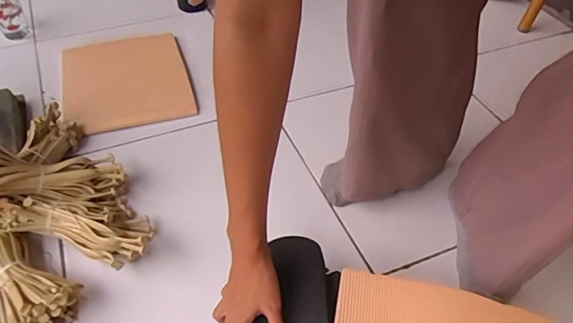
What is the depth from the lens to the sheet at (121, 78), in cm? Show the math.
Edges: (61, 96), (188, 73)
Actual size across the line of sight: about 25.8 cm
Size in pixels = sqrt((188 - 61)^2 + (96 - 73)^2) = 129 px
Focal length: about 420 px
Distance from the camera = focal length * actual size / size in pixels = 420 * 25.8 / 129 = 84.0 cm
